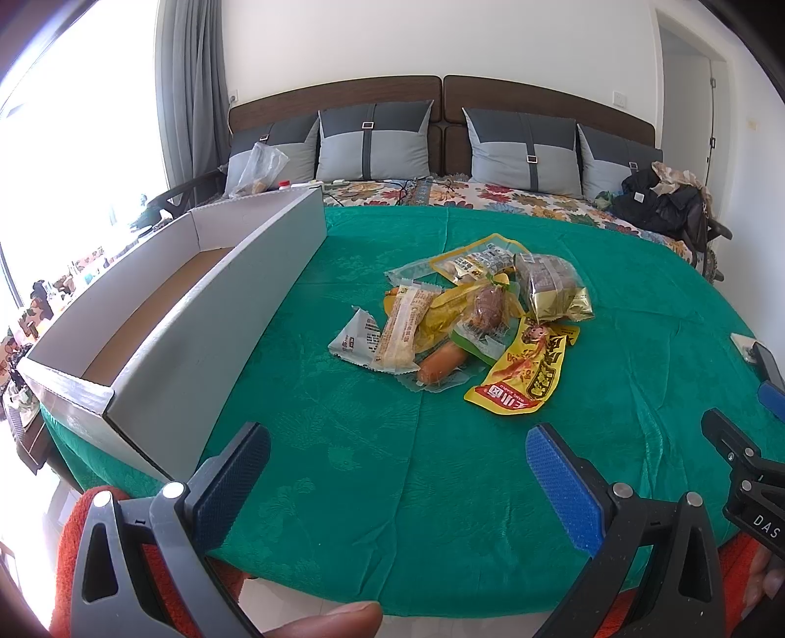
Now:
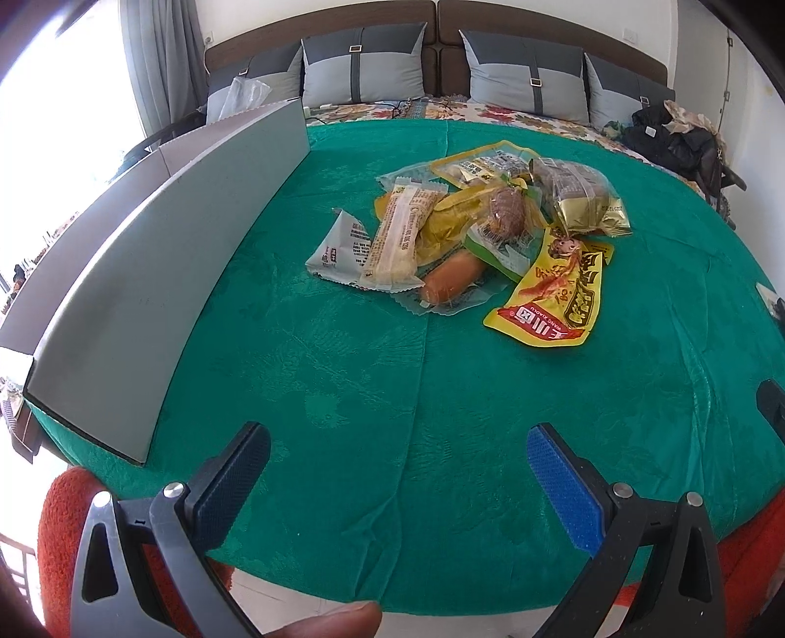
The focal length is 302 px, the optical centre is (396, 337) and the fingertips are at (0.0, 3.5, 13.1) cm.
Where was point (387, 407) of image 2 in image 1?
[389, 458]
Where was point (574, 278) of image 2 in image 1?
[538, 360]
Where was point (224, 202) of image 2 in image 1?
[261, 285]
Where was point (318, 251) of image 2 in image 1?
[338, 337]
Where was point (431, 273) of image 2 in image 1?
[425, 359]
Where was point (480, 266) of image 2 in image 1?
[463, 354]
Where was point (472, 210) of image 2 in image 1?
[461, 305]
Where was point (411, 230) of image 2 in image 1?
[411, 326]
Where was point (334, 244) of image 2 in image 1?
[352, 334]
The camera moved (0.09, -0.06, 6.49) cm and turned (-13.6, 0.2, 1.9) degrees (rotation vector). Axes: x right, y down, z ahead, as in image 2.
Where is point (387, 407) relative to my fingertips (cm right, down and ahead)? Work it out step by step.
In image 1: (389, 458)
Lens distortion: too large to triangulate
Depth by eye ~ 15.7 cm
Right of the camera ~ -0.5 cm
Down from the camera ~ 3.8 cm
Offset = (right, down, depth) - fingertips = (-0.5, 3.8, 15.7) - (0.0, 3.5, 13.1) = (-0.5, 0.3, 2.6) cm
Between the fingers? no
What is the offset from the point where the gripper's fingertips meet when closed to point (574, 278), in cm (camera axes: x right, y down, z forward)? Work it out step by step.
In image 1: (538, 360)
Lens distortion: too large to triangulate
Depth by eye ~ 18.9 cm
Right of the camera ~ 12.9 cm
Down from the camera ~ -4.2 cm
Offset = (right, down, depth) - fingertips = (12.9, -4.2, 18.9) - (0.0, 3.5, 13.1) = (12.9, -7.7, 5.8) cm
Between the fingers? no
